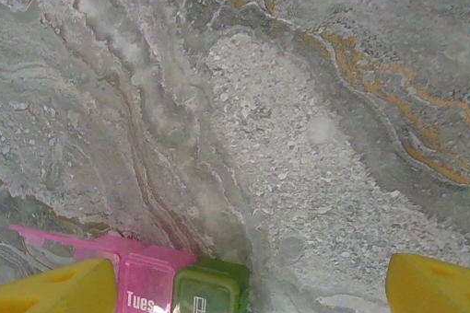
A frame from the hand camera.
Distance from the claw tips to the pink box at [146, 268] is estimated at 8 cm.
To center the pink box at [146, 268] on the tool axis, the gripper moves 5 cm left and 5 cm down.
